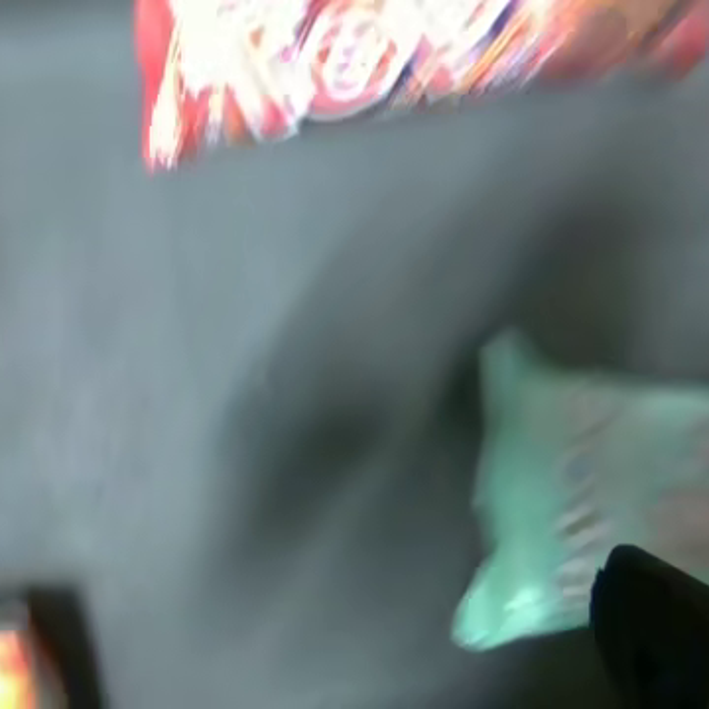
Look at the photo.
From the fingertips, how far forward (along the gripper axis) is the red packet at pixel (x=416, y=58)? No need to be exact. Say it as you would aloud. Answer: One hundred twenty-five millimetres.
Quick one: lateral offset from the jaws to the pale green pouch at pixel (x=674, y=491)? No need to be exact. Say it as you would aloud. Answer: One hundred seven millimetres right.
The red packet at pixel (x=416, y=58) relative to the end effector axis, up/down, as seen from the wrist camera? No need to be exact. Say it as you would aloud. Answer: Sixty-nine millimetres up.
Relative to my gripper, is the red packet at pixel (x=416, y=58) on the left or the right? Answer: Right.
